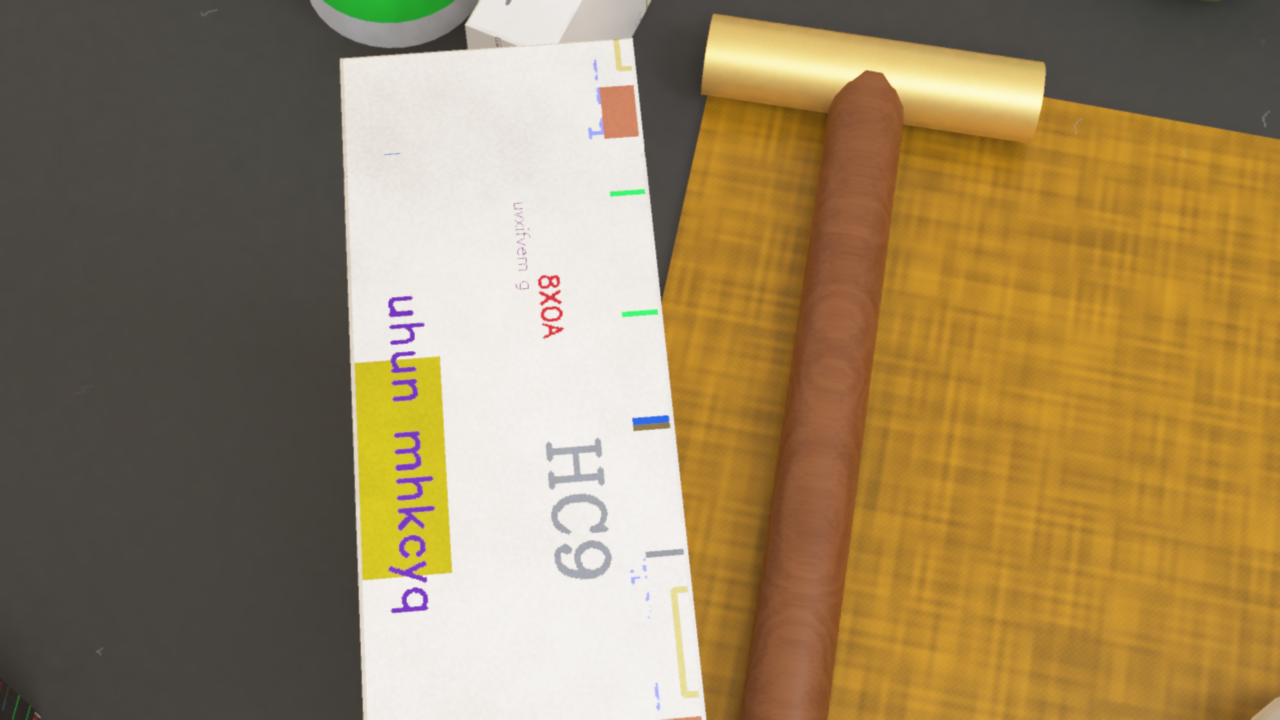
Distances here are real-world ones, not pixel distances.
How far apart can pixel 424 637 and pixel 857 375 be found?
10.39 inches

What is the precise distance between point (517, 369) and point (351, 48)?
319 millimetres

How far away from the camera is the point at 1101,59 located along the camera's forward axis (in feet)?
2.200

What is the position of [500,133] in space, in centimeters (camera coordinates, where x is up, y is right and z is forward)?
(4.6, -2.8, 39.9)

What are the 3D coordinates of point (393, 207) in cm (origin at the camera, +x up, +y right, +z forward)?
(3.1, -4.9, 39.1)

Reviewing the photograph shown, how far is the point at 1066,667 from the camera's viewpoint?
580 mm

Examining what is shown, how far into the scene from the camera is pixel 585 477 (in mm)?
368

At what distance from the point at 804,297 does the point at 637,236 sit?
0.742 ft

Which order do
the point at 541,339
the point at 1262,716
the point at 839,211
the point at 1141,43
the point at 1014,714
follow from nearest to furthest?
1. the point at 541,339
2. the point at 1262,716
3. the point at 1014,714
4. the point at 839,211
5. the point at 1141,43

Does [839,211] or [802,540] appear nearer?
[802,540]

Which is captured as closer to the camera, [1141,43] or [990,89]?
[990,89]

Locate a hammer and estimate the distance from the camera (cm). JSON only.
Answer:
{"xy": [841, 301], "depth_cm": 60.0}

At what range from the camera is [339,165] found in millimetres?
649

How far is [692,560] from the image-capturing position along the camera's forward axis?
1.943 feet

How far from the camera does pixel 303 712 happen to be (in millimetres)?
574

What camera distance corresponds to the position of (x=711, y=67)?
639mm

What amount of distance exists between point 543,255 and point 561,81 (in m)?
0.041

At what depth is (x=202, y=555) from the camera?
0.593 meters
